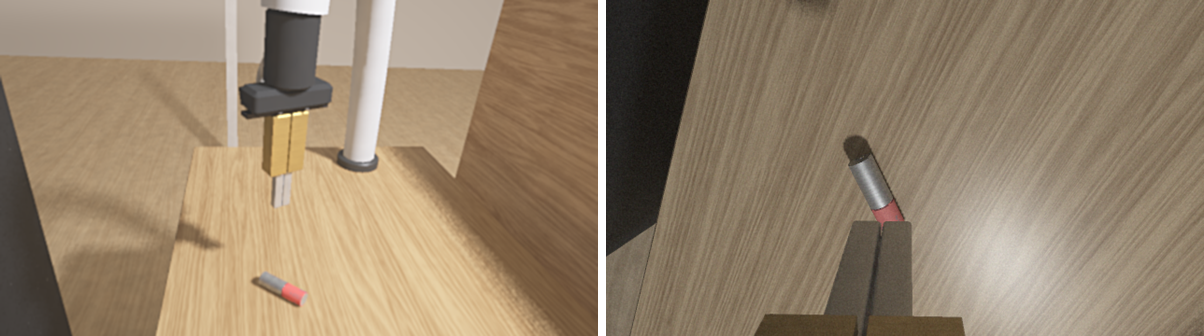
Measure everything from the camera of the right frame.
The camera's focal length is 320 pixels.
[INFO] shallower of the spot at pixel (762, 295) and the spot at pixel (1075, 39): The spot at pixel (1075, 39).
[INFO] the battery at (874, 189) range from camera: 0.221 meters.
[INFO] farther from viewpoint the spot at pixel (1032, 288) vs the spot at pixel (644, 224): The spot at pixel (644, 224).
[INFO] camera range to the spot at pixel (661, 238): 0.259 meters.
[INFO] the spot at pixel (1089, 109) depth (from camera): 0.217 meters.
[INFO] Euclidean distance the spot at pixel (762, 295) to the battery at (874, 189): 0.151 meters.
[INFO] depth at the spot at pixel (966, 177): 0.236 meters.
